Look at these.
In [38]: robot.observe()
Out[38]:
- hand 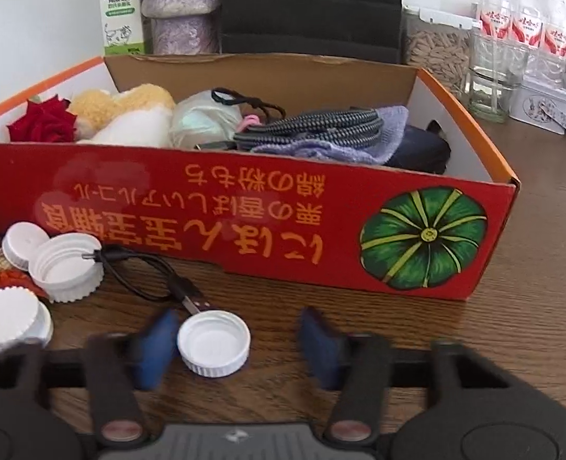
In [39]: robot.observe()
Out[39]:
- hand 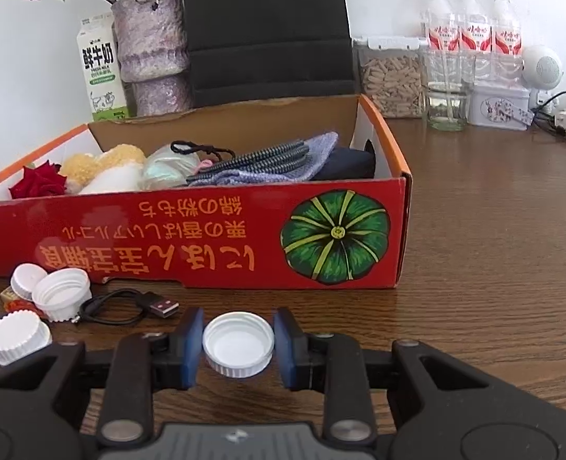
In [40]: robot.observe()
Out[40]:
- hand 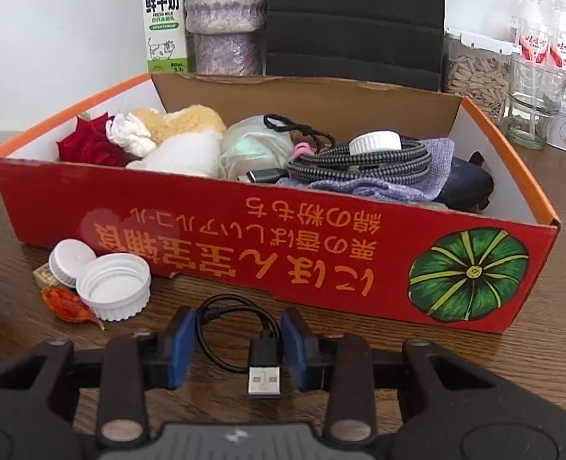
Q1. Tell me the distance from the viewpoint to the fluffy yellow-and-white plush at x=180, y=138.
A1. 26.5 centimetres.

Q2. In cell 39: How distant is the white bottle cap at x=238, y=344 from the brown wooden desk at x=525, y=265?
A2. 21.3 centimetres.

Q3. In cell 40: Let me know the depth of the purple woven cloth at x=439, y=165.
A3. 22.4 centimetres.

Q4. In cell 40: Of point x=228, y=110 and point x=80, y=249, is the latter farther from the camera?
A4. Nope.

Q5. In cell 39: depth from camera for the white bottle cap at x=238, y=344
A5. 11.9 centimetres.

